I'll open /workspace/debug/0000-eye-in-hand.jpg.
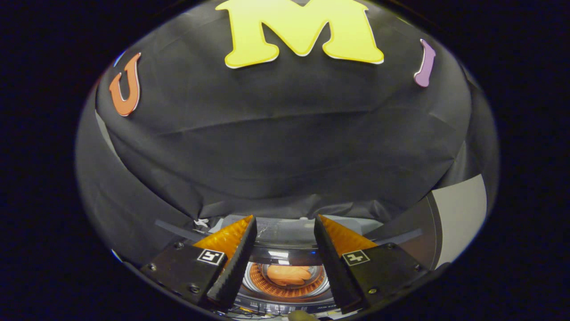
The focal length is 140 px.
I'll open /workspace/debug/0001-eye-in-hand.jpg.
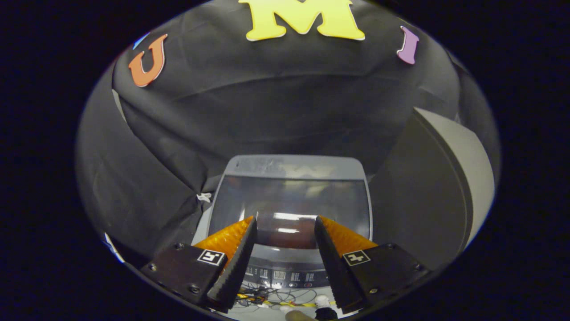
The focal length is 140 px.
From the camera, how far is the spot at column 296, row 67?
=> ~14.1 inches
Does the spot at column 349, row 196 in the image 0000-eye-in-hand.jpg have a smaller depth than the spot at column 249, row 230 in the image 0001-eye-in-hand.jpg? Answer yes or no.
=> no
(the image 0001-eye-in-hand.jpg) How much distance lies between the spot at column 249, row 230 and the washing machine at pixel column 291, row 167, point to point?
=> ~9.3 inches
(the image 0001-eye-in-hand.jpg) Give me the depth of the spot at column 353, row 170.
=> ~12.5 inches
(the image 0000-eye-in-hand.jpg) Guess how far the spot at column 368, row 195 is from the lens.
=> ~33.0 inches
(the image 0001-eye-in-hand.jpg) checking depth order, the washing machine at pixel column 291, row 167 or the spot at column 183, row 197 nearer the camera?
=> the washing machine at pixel column 291, row 167
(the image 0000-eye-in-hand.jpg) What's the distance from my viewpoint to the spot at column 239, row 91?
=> ~11.5 inches
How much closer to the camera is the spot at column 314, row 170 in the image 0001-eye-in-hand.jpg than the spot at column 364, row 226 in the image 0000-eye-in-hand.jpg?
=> 20.4 inches
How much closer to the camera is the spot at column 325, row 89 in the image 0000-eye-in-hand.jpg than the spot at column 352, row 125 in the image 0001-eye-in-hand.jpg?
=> 10.9 inches
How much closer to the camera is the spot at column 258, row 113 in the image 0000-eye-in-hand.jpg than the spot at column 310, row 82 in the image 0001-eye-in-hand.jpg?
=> 2.2 inches
